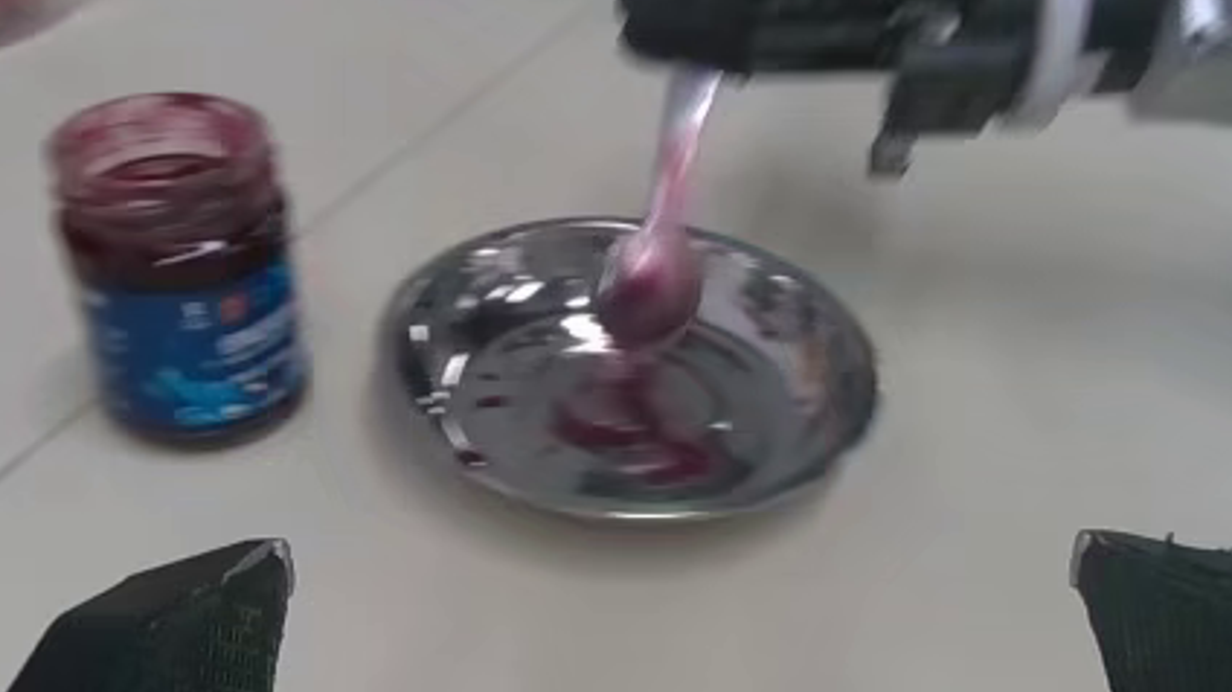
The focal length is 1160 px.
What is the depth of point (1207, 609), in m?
0.08
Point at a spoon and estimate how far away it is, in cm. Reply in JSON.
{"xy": [663, 231], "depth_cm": 35.3}
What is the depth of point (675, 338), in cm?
36.0
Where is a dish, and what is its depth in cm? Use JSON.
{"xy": [812, 391], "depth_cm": 33.7}
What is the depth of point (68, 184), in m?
0.27
